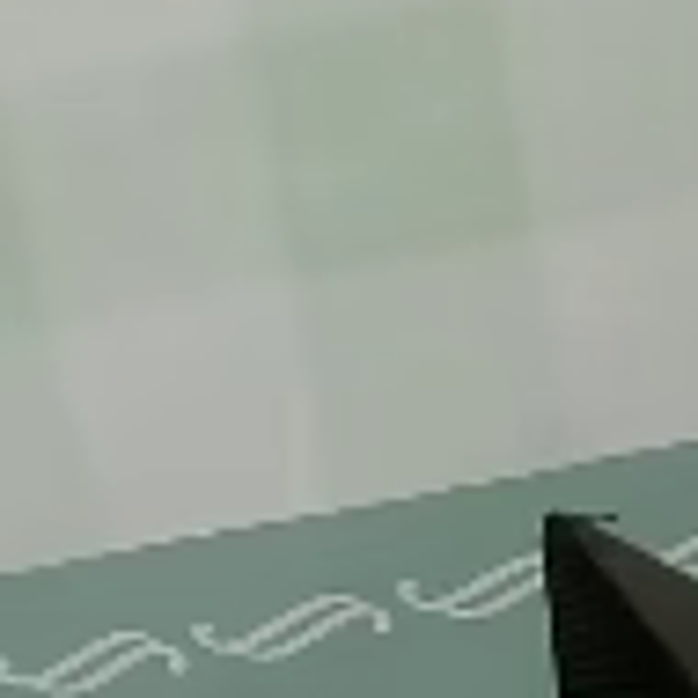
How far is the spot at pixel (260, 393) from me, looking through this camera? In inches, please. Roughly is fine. Estimated at 11 in.
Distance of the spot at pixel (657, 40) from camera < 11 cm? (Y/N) N
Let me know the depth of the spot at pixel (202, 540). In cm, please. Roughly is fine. Close to 29 cm.
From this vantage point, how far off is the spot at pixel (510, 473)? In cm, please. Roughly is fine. The camera is 29 cm from the spot at pixel (510, 473).
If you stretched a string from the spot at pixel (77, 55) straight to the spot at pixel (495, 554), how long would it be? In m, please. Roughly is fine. The distance is about 0.11 m.
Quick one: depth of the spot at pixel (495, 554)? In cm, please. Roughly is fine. Roughly 29 cm from the viewpoint.
